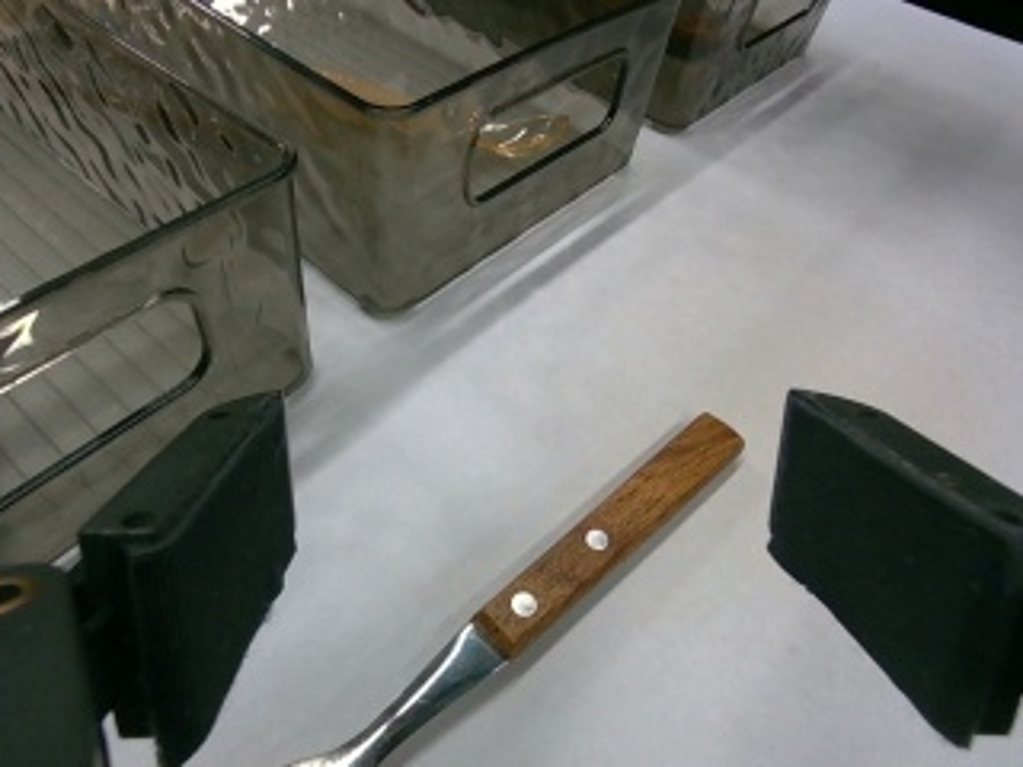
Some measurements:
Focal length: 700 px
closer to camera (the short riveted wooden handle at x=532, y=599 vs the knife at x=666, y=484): The short riveted wooden handle.
